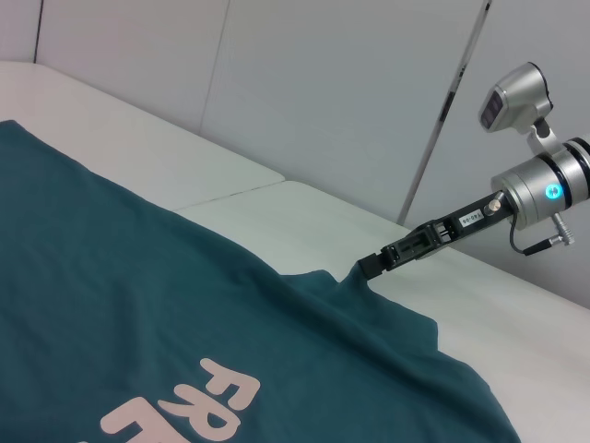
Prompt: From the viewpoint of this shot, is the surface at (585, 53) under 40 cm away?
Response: No.

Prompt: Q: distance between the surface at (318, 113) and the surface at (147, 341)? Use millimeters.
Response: 559 mm.

